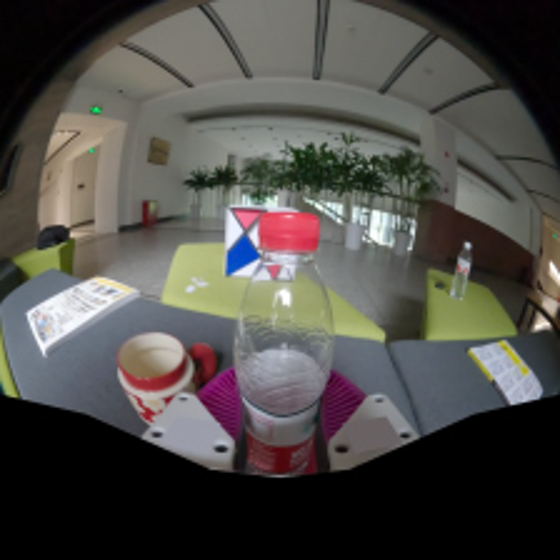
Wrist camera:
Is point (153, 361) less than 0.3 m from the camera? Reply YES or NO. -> YES
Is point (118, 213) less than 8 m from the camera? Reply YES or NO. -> YES
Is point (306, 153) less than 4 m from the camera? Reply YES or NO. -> YES
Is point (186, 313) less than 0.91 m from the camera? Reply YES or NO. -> YES
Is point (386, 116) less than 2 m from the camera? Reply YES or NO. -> NO
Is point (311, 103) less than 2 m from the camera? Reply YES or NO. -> NO
